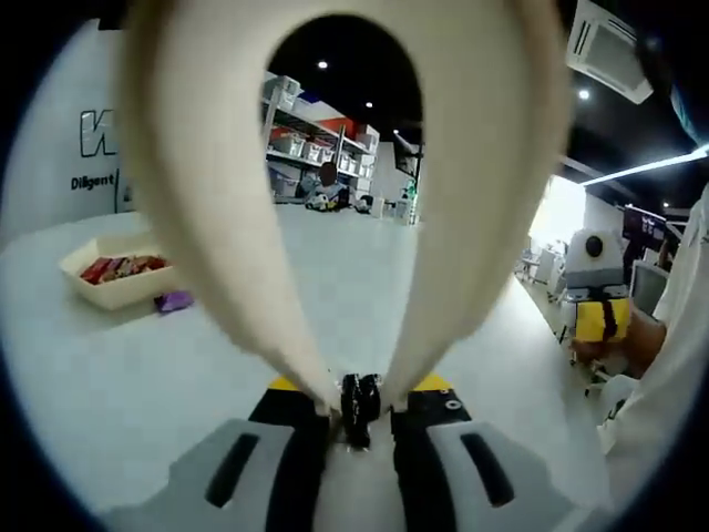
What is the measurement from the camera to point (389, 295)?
0.291 m

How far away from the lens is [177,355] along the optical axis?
0.380 feet

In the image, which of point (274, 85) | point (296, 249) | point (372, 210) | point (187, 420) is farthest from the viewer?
point (274, 85)

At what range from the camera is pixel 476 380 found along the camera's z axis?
0.150m

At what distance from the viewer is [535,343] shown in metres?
0.209

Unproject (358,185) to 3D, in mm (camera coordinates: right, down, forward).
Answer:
(-27, -1665, 4660)

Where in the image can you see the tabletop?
[100, 377]

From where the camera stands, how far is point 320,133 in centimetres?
311.8

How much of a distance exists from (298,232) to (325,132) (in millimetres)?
3126

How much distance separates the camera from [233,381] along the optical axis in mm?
115

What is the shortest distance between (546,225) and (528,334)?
17.885 feet

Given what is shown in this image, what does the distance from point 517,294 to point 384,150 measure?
5.371 m

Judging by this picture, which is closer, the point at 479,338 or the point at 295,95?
the point at 479,338

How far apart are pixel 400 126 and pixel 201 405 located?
5663 mm

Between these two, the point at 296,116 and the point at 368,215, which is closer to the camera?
the point at 368,215

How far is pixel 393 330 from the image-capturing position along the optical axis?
210 mm

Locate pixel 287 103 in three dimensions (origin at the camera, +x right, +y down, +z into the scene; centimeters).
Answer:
(-83.3, -187.3, 213.5)

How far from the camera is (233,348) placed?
14.2cm
